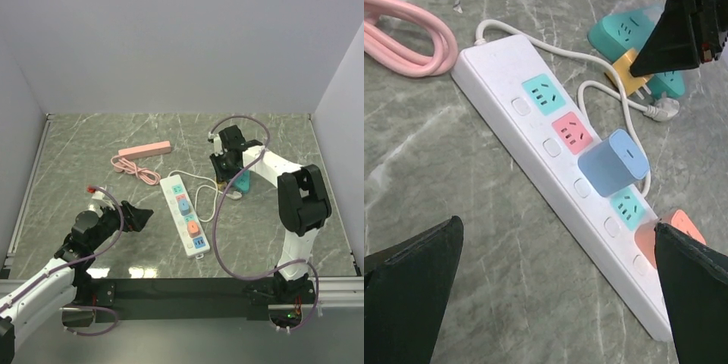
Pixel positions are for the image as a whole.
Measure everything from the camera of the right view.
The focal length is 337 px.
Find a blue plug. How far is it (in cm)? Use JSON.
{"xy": [613, 162], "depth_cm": 26.4}
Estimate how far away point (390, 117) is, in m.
0.237
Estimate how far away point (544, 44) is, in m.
0.359
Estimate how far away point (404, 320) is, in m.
0.099
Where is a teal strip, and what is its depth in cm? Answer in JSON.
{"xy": [626, 32], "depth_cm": 41.7}
